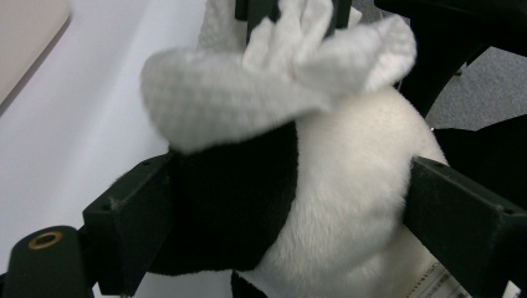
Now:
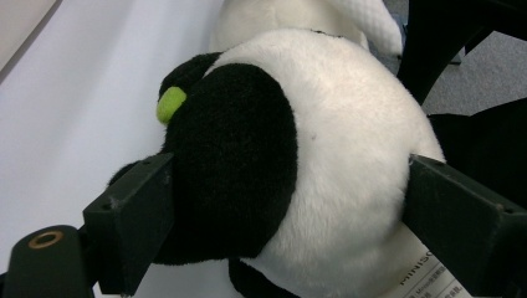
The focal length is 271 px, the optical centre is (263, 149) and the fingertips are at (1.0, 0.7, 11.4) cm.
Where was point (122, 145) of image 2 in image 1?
[132, 157]
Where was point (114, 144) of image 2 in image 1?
[123, 155]
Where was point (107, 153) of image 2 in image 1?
[116, 164]
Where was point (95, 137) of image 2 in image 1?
[104, 148]
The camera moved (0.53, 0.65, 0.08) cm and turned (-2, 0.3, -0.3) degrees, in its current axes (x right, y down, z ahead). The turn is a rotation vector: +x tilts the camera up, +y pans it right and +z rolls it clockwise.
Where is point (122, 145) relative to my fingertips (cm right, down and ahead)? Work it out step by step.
Match in image 1: (132, 157)
Lens distortion: small
Without the rotation = (132, 157) rotated by (2, -0.3, 0.3) degrees = (130, 147)
Shift in x = 130 - 122 = 8 px, too small to triangulate
Estimated depth ≈ 23.7 cm
Right of the camera ≈ -12.5 cm
Down from the camera ≈ -0.3 cm
Offset = (right, down, depth) - fingertips = (-12.5, -0.3, 23.7) - (1.0, 0.7, 11.4) = (-13.5, -1.0, 12.3) cm
Would closing now pinch that exact spot? no
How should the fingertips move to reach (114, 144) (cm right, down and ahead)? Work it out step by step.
Match in image 1: (123, 155)
Lens distortion: small
Without the rotation = (123, 155) rotated by (2, -0.3, 0.3) degrees = (121, 145)
Shift in x = 121 - 114 = 7 px, too small to triangulate
Estimated depth ≈ 23.7 cm
Right of the camera = (x - centre x) * depth / focal length = (114 - 263) * 23.7 / 271 = -13.0 cm
Down from the camera = (y - centre y) * depth / focal length = (144 - 149) * 23.7 / 271 = -0.4 cm
Offset = (right, down, depth) - fingertips = (-13.0, -0.4, 23.7) - (1.0, 0.7, 11.4) = (-14.0, -1.1, 12.3) cm
Would closing now pinch that exact spot? no
